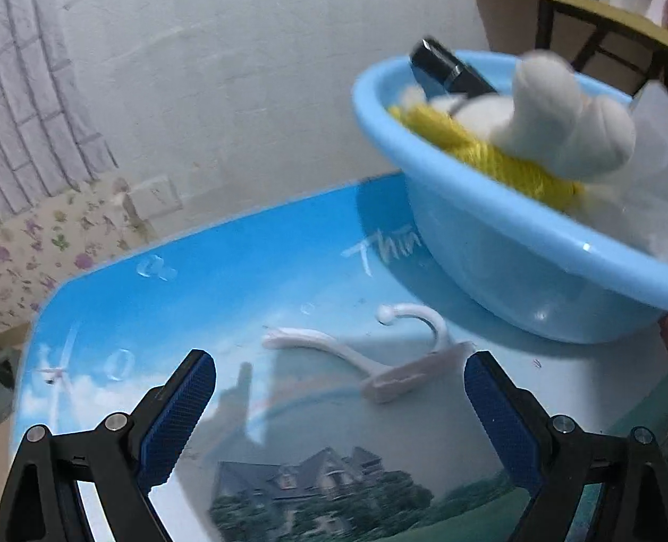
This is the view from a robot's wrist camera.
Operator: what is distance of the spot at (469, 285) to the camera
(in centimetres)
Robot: 14.4 cm
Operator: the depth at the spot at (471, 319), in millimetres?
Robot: 159 mm
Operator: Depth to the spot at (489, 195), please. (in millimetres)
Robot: 74 mm
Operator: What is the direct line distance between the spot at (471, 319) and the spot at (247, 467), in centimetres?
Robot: 13.2 cm
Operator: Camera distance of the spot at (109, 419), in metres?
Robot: 0.067 m
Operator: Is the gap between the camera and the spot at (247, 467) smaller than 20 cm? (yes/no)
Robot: yes
